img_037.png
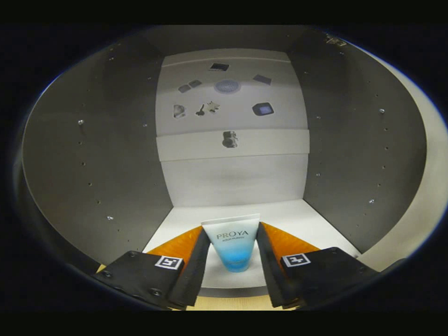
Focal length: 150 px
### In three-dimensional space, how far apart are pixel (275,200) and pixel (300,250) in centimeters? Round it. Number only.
31

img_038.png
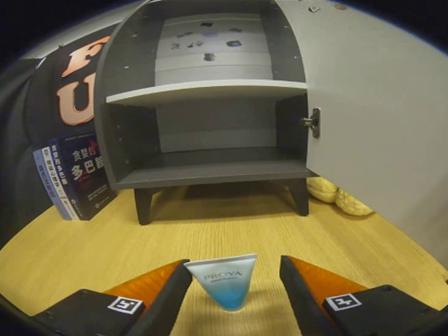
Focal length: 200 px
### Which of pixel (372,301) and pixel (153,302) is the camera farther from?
pixel (153,302)

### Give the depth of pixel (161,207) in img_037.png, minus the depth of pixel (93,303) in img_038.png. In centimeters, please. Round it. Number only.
27

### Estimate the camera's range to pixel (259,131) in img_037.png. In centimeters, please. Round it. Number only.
34

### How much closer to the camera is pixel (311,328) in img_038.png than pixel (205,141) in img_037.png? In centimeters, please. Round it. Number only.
29

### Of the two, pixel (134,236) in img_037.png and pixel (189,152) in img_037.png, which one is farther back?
pixel (189,152) in img_037.png

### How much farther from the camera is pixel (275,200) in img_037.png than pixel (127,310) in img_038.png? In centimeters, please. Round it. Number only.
32

